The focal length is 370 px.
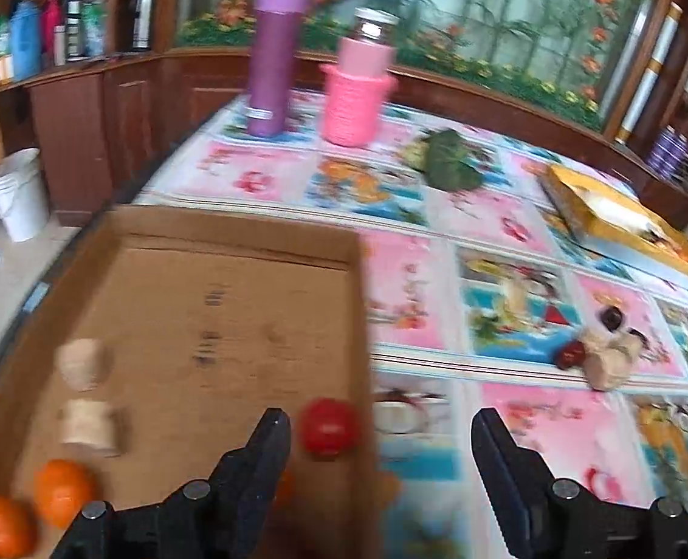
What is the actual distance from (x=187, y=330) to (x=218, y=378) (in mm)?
44

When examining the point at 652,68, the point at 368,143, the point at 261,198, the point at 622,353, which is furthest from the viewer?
the point at 652,68

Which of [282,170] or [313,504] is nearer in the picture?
[313,504]

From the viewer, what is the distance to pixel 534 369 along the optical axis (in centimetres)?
24.9

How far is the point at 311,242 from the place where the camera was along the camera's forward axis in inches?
11.03

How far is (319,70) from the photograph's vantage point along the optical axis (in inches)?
45.53

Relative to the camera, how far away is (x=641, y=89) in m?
1.095

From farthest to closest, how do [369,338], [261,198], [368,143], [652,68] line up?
[652,68], [368,143], [261,198], [369,338]

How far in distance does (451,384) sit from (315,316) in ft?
0.335

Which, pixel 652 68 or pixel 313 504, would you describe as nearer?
pixel 313 504

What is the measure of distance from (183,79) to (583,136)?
156.6 centimetres

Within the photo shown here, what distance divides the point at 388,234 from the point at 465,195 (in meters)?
0.156

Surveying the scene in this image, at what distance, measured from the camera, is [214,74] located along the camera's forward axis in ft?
3.842

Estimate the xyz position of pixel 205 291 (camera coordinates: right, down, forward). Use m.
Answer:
(-0.099, 0.007, 0.253)

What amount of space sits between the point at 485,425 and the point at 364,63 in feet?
1.441

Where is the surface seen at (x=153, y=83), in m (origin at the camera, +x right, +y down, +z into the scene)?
(-0.746, -0.766, 1.163)

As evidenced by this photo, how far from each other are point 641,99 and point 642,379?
5.475 ft

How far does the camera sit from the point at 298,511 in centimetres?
15.6

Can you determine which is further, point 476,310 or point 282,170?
point 282,170

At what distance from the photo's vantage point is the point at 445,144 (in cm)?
41.9

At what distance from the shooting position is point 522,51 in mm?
1126

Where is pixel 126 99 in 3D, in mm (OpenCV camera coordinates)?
(-842, -701, 1136)

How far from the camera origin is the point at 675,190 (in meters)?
1.113
